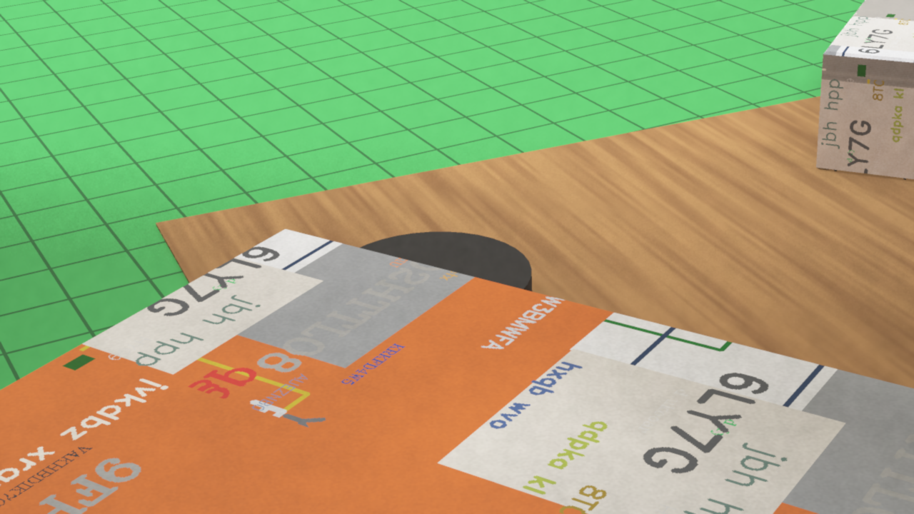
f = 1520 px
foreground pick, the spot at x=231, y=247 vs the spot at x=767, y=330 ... The spot at x=767, y=330.
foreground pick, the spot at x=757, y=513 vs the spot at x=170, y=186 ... The spot at x=757, y=513.
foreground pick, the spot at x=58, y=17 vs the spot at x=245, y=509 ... The spot at x=245, y=509.
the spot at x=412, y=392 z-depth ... 28.2 centimeters.
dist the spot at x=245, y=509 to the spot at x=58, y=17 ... 44.8 centimeters.
